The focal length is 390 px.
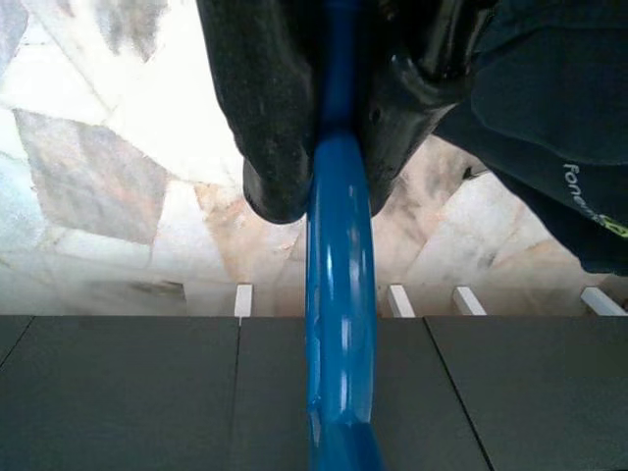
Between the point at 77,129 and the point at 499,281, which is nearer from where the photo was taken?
the point at 77,129

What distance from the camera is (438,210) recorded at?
3.120 ft

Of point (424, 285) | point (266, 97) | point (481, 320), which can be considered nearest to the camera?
point (266, 97)

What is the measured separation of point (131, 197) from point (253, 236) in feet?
0.931

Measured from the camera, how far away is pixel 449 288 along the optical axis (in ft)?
3.603

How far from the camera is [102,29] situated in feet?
2.183

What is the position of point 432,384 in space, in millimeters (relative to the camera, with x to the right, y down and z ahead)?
(207, 248, 675)

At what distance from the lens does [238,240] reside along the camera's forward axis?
0.949 metres

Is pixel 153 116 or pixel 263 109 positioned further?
pixel 153 116

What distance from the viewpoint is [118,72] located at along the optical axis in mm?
705

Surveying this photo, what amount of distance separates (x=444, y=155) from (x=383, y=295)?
41.1cm

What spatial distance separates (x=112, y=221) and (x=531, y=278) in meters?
1.113

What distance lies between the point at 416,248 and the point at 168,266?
0.631 m

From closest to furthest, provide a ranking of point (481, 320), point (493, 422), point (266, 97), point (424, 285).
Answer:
point (266, 97), point (493, 422), point (481, 320), point (424, 285)

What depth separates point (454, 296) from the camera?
3.575 feet

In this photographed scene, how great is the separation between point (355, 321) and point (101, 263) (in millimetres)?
1027

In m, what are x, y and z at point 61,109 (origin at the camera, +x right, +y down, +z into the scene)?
(-0.480, -0.252, 0.734)

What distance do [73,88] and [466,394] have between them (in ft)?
2.943

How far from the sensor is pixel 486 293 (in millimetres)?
1121

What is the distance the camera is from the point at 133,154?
31.45 inches

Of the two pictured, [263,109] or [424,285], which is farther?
[424,285]

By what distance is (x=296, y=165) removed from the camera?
0.068 metres

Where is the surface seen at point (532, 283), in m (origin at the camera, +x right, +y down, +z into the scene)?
(0.631, 0.119, 1.114)
